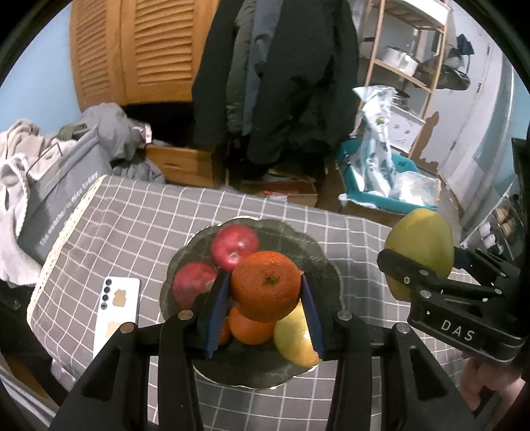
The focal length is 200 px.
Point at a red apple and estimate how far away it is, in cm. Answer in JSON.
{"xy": [234, 243], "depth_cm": 26.9}
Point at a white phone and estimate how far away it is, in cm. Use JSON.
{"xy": [118, 297], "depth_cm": 24.6}
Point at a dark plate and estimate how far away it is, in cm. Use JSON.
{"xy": [256, 367], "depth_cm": 20.6}
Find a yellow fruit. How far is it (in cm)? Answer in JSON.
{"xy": [422, 237], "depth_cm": 11.7}
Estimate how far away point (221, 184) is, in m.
0.907
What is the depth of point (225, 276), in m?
0.107
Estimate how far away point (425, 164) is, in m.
1.411
